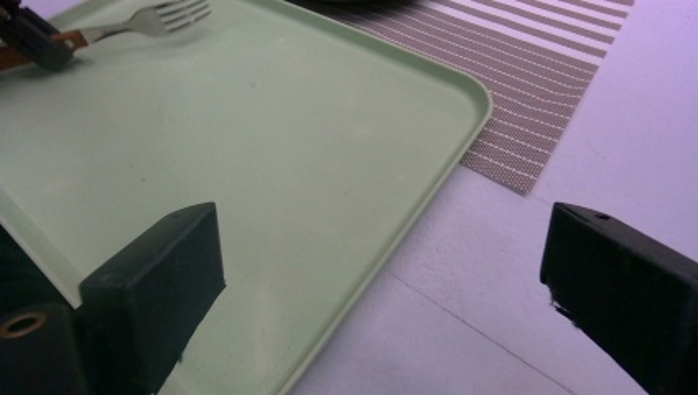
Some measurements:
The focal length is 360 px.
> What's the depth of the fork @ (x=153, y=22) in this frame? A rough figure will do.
0.31 m
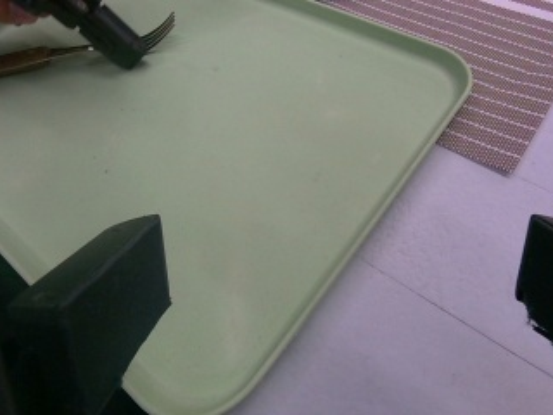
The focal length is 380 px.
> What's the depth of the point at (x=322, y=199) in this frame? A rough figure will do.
0.21 m
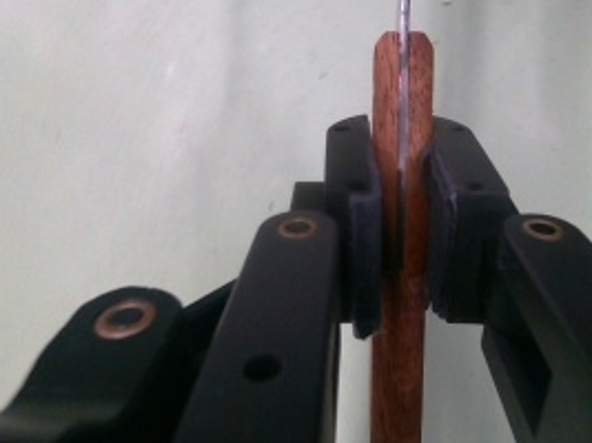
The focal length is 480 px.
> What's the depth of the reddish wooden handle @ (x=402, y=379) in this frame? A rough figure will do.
0.09 m
